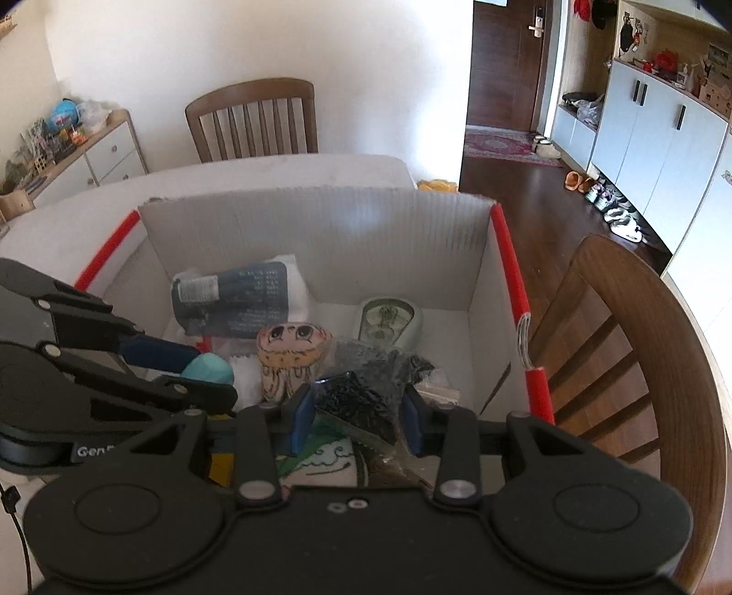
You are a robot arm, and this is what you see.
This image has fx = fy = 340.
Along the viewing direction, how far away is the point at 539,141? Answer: Maybe 2150 mm.
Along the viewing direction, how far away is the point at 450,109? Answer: Maybe 1010 mm.
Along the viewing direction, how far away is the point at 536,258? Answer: Maybe 1436 mm.
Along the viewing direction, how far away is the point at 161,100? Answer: Maybe 930 mm.
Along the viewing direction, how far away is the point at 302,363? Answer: Maybe 202 mm.
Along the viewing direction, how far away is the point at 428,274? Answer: Maybe 250 mm.
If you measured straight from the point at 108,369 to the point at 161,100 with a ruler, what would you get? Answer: It's about 1327 mm.
